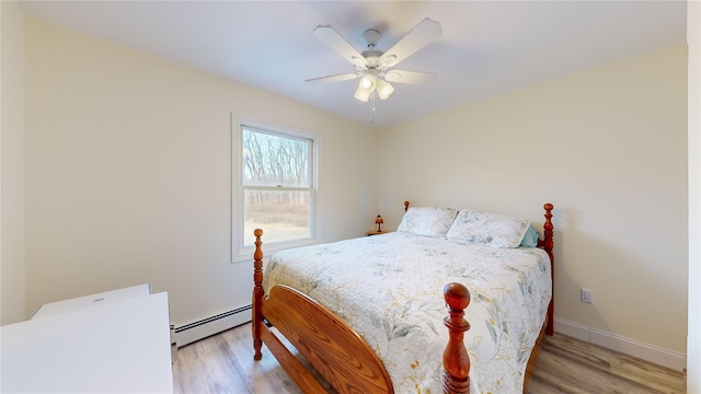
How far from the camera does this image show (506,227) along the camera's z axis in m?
2.17

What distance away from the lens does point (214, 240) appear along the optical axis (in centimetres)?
224

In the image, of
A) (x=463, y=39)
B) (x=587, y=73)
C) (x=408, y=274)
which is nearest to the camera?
(x=408, y=274)

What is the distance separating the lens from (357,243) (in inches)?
87.7

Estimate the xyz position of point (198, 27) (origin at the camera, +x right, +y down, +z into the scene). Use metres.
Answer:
(-1.00, -1.12, 1.59)

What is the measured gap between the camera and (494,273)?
144cm

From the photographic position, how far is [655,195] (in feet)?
5.92

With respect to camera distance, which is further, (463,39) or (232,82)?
(232,82)

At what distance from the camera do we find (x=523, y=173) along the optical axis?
7.92 ft

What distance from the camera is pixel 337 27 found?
5.13 feet

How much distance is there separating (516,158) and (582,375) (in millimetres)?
1822

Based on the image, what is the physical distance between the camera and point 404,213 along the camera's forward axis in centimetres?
332

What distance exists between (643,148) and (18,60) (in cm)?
425

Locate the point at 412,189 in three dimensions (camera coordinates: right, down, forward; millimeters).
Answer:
(871, -100, 3379)

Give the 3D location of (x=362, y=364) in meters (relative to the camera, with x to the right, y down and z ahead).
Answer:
(0.05, 0.74, 1.06)

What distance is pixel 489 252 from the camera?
193 cm

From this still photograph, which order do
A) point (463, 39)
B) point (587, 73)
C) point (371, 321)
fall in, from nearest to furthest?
point (371, 321) → point (463, 39) → point (587, 73)

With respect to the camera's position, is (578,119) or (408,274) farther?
(578,119)

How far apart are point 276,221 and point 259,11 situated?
1934 millimetres

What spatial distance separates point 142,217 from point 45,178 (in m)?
0.55

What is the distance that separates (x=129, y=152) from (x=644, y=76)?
13.0 feet

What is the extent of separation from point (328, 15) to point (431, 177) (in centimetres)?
226

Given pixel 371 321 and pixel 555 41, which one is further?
pixel 555 41
